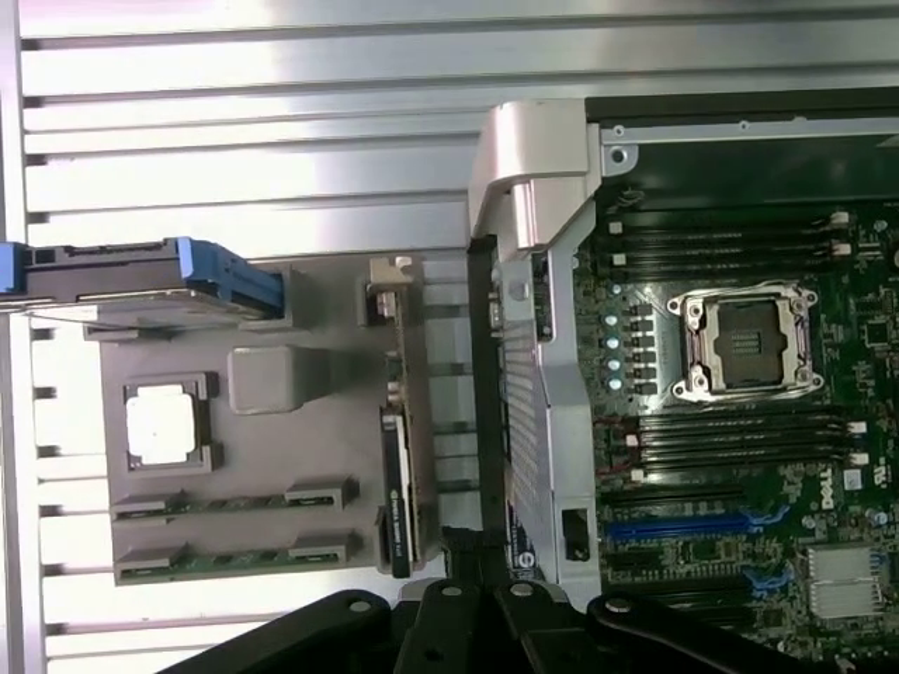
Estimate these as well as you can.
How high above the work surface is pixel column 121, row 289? 155 mm
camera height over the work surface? 379 mm
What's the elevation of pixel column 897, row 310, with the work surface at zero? 19 mm
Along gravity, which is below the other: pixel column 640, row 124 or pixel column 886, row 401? pixel column 886, row 401
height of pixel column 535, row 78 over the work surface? 0 mm
